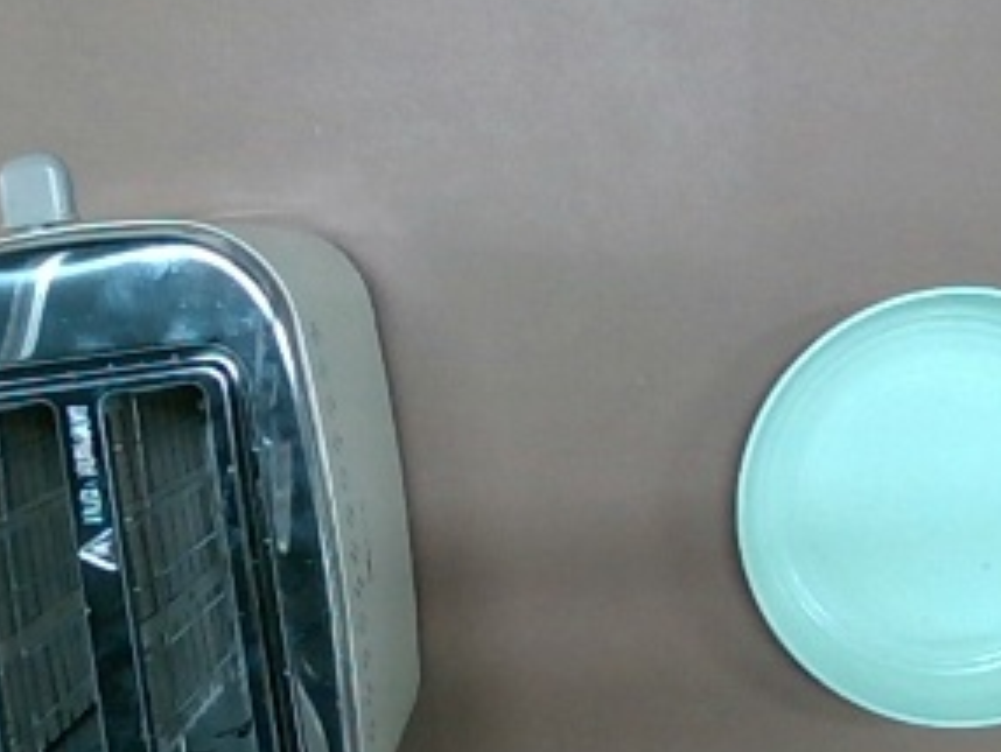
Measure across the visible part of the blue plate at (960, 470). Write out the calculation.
Real span ≈ 19.7 cm
Opposite edges: (960, 288), (960, 725)
Span in pixels = 725 - 288 = 437 px
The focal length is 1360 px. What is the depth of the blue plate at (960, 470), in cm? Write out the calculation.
Distance from the camera = focal length * real span / span in pixels = 1360 * 19.7 / 437 = 61.3 cm
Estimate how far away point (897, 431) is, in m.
0.62
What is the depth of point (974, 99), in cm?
61.6
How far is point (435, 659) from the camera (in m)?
0.64
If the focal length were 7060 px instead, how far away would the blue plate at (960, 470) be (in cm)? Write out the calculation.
Distance from the camera = focal length * real span / span in pixels = 7060 * 19.7 / 437 = 318.3 cm
